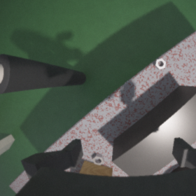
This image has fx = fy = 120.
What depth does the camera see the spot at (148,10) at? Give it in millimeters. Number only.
687

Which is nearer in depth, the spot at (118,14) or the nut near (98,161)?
nut near (98,161)

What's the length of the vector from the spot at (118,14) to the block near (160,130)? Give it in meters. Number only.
0.882

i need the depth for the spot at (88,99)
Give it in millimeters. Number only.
843

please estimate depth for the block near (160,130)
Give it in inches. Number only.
5.0

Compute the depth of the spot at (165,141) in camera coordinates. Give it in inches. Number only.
5.1

